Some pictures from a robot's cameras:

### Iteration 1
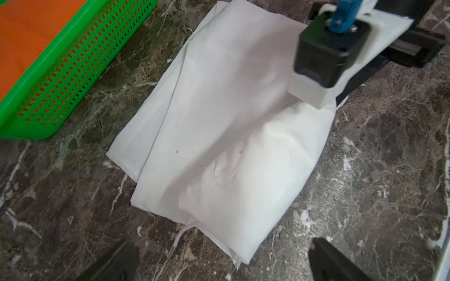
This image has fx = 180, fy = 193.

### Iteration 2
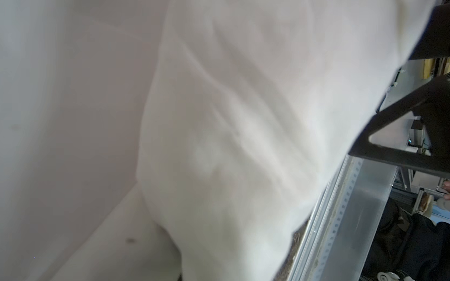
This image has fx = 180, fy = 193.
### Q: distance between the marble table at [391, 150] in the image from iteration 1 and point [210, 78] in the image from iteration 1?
27.1 cm

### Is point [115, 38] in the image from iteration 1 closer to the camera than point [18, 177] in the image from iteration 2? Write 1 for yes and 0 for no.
0

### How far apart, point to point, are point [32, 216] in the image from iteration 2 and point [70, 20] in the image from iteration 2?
6.4 cm

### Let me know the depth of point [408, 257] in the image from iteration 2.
83.1 cm

